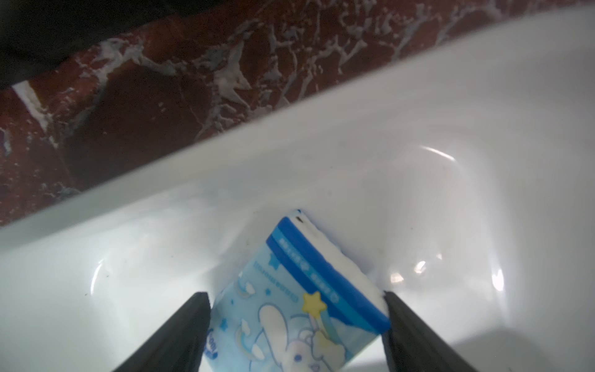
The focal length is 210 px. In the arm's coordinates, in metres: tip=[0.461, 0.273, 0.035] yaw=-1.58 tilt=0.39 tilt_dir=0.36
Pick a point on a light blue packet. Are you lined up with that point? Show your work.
Light blue packet: pixel (289, 306)
Where the gripper would land: (293, 302)
Gap right in the image ≈ 0.000 m
Gap up in the image ≈ 0.007 m
Image right, in the arm's axes = (cos(yaw), sin(yaw)) = (cos(-1.58), sin(-1.58)) = (-0.009, -1.000)
Image up, in the arm's axes = (-sin(yaw), cos(yaw)) = (1.000, -0.009)
Move = gap right * image right + gap up * image up = 0.000 * (-0.009, -1.000) + 0.007 * (1.000, -0.009) = (0.007, 0.000) m
Goal = tip + move = (0.461, 0.273) + (0.007, 0.000) = (0.468, 0.273) m
Length of the move = sqrt(0.007^2 + 0.000^2) = 0.007 m
Lined up (within 0.02 m)? 0.007 < 0.02, so yes
